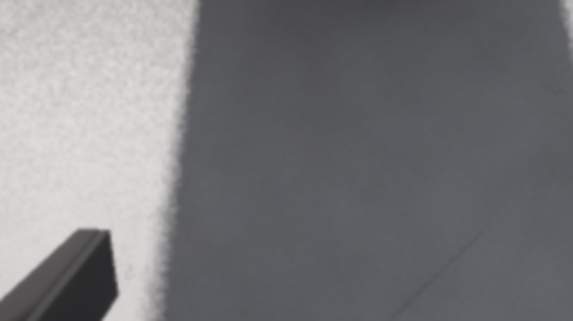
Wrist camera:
Say whether the surface at (523,14) is left of the gripper. Return a boolean.
False
what in-plane offset gets the end effector aligned with the surface at (403,84) in the wrist cam view
Move 0.008 m to the left and 0.019 m up.
in the cam frame, jaws up or down toward the surface at (523,14)
Camera frame says up.
Can you tell how far the surface at (523,14) is from the camera?
It's roughly 0.134 m from the lens.
